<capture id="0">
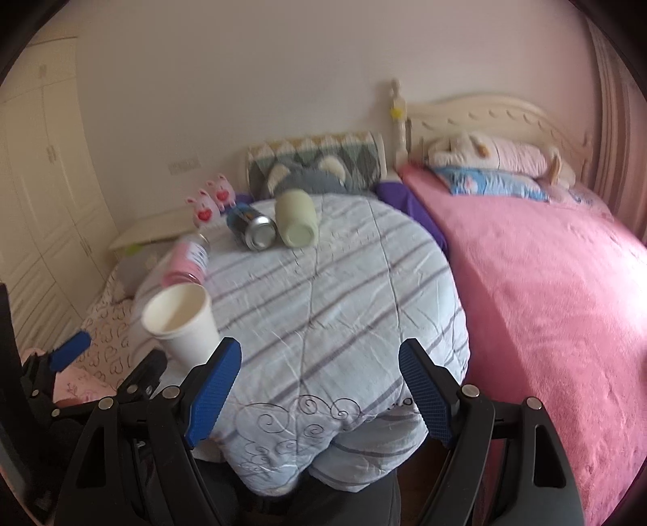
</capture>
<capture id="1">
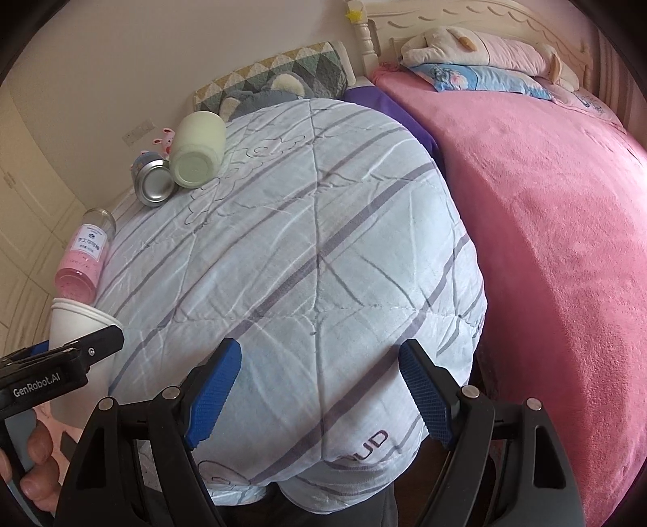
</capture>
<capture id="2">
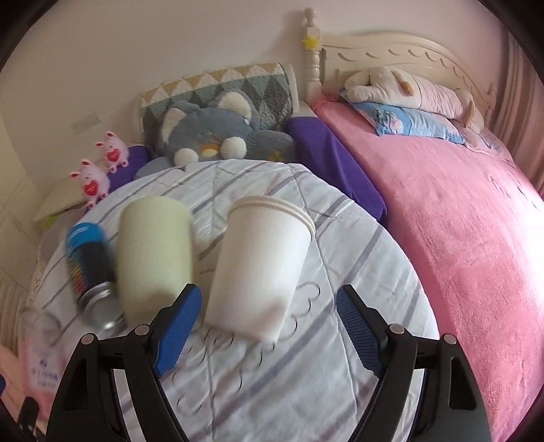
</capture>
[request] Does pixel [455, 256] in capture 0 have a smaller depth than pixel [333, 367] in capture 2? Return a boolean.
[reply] False
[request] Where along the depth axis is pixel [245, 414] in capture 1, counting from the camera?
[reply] ~10.5 cm.
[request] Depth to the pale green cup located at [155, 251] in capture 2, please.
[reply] ~13.7 cm.
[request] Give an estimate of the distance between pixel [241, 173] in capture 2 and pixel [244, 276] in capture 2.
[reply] ~18.9 cm.
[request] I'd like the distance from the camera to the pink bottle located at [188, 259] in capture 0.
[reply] ~34.0 cm.
